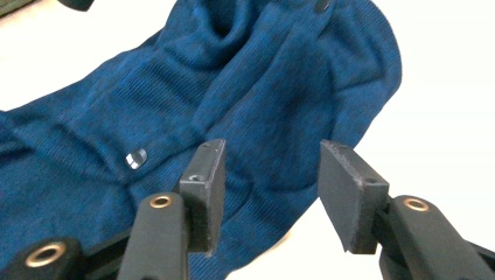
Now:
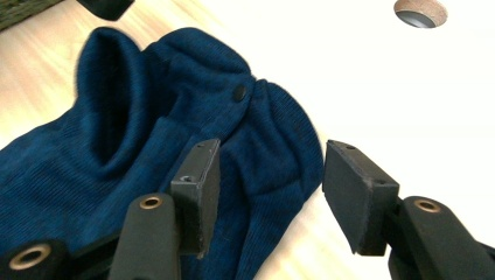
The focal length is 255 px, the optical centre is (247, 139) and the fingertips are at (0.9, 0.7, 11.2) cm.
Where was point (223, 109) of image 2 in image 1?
[306, 19]
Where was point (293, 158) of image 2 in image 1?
[376, 58]
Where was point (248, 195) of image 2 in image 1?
[337, 88]
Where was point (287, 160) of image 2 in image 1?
[370, 60]
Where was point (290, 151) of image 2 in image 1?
[373, 51]
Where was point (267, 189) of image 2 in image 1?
[357, 82]
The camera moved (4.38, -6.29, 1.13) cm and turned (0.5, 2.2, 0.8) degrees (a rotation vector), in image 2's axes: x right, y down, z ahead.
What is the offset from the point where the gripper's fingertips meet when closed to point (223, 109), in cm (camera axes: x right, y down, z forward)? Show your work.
In image 1: (306, 19)
Lens distortion: small
With the camera's turn undone = (306, 19) rotated by (-0.5, -2.2, -0.8) degrees = (294, 22)
Shift in y = 22 - 109 = -87 px
Pixels from centre = 22 - 139 = -117 px
Depth = (focal length · move down - pixels from centre · move ahead) / shift = (255 · (-6.29) - (-117) · 1.13) / (-87) = (-1603.95 - (-132.21)) / (-87) = -1471.74 / (-87) = 16.9 cm
Right of the camera = (x - centre x) · depth / focal length = (223 - 247) · 16.9 / 255 = -1.6 cm
Down from the camera = (y - centre y) · depth / focal length = (109 - 139) · 16.9 / 255 = -2.0 cm
Offset = (right, down, depth) - fingertips = (-1.6, -2.0, 16.9) - (0.9, 0.7, 11.2) = (-2.5, -2.7, 5.7) cm
Between the fingers? no
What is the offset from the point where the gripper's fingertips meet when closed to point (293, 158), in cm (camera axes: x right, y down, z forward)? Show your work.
In image 1: (376, 58)
Lens distortion: small
With the camera's turn undone = (376, 58) rotated by (-0.5, -2.2, -0.8) degrees = (363, 60)
Shift in y = 60 - 158 = -98 px
Pixels from centre = 60 - 139 = -79 px
Depth = (focal length · move down - pixels from centre · move ahead) / shift = (255 · (-6.29) - (-79) · 1.13) / (-98) = (-1603.95 - (-89.27)) / (-98) = -1514.68 / (-98) = 15.5 cm
Right of the camera = (x - centre x) · depth / focal length = (293 - 247) · 15.5 / 255 = 2.8 cm
Down from the camera = (y - centre y) · depth / focal length = (158 - 139) · 15.5 / 255 = 1.2 cm
Offset = (right, down, depth) - fingertips = (2.8, 1.2, 15.5) - (0.9, 0.7, 11.2) = (1.9, 0.5, 4.3) cm
Between the fingers? no
